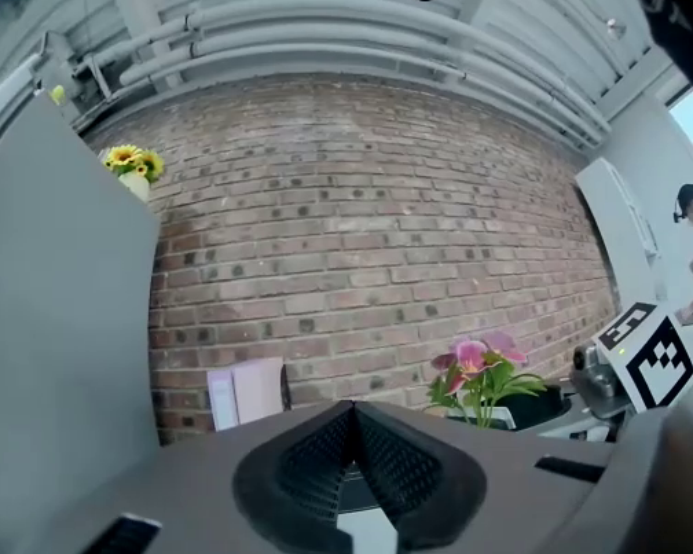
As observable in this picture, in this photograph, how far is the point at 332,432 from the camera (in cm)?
7.2

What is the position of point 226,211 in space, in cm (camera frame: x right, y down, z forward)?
(-39.7, -22.2, 63.1)

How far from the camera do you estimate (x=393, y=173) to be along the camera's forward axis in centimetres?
73.9

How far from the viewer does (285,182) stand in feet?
2.23

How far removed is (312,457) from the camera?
5.8cm

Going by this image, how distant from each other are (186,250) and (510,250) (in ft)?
3.86

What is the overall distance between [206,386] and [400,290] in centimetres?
61.5

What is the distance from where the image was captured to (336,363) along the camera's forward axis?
1.697 feet

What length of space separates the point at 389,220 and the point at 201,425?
83.9cm

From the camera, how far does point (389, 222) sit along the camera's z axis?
66.7cm

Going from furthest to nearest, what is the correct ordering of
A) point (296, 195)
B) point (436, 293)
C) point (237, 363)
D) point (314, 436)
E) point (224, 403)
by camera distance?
point (296, 195)
point (436, 293)
point (237, 363)
point (224, 403)
point (314, 436)

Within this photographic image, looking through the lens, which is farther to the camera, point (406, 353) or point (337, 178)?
point (337, 178)

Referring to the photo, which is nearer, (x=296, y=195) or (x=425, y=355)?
(x=425, y=355)

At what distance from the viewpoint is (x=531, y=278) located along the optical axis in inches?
26.41

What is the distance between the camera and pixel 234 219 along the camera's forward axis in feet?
2.04

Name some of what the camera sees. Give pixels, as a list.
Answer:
- flowers [477, 371]

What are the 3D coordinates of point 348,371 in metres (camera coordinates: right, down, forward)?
(0.003, 0.251, 0.513)

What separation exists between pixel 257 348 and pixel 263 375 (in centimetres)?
24.9
